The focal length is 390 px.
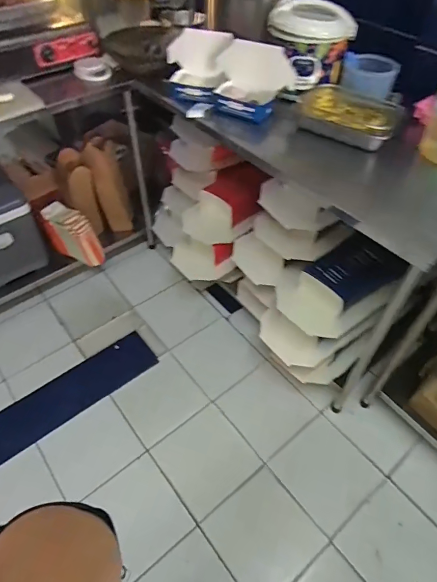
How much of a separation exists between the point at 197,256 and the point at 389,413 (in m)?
1.026

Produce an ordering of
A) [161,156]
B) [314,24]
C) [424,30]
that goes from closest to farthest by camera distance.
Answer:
1. [314,24]
2. [424,30]
3. [161,156]

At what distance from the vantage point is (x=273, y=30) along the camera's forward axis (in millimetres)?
1320

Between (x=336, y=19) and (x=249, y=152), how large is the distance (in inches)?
19.59

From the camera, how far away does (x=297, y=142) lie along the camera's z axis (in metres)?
1.280

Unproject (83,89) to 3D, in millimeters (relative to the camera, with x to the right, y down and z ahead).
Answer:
(-664, -992, 1916)

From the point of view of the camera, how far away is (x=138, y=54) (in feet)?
5.045

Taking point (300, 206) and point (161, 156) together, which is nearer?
point (300, 206)

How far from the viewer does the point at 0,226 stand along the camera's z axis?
162.1 centimetres

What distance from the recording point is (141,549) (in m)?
1.241

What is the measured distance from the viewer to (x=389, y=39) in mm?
1533

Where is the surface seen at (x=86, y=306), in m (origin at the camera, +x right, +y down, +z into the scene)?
(-0.671, 0.079, 1.988)

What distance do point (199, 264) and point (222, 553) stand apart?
111.8 centimetres

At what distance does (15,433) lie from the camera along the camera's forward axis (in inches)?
60.43

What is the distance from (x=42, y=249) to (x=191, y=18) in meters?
1.291

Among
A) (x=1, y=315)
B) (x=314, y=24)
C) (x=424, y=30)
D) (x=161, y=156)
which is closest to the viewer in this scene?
(x=314, y=24)

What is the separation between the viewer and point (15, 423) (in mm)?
1552

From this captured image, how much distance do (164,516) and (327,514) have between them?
0.552 metres

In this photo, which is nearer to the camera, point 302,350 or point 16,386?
point 302,350

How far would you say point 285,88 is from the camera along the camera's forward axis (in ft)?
4.224

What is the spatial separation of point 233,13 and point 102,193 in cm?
92.8

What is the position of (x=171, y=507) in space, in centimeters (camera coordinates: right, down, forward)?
(-15.7, 73.0, 131.0)

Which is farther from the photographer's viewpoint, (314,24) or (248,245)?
(248,245)
